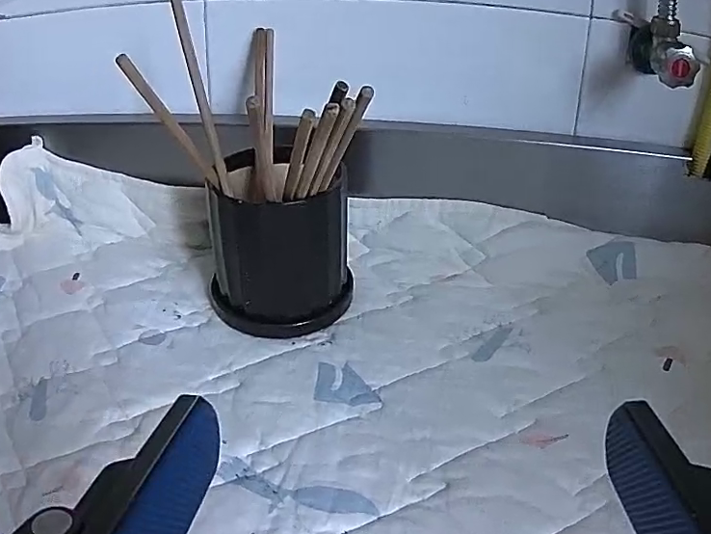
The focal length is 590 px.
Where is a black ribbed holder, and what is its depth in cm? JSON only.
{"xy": [279, 255], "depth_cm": 39.7}
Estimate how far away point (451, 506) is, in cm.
30.5
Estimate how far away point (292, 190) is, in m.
0.38
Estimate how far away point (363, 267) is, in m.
0.51
